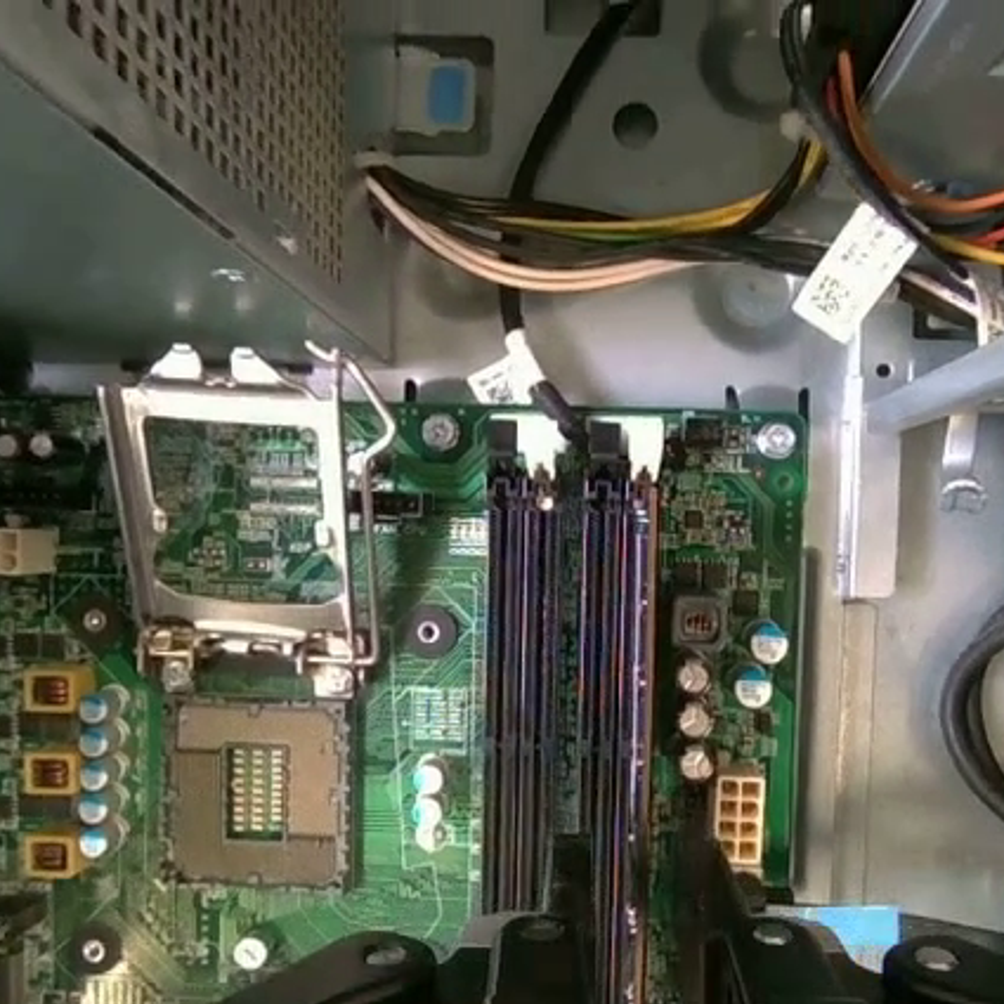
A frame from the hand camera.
> Suppose the ram is centered in the frame; which way should the camera turn to center the CPU socket instead, right or left?
left
> If the camera turned away from the CPU socket by mistake, from which edge of the view would the CPU socket leave, right or left?
left
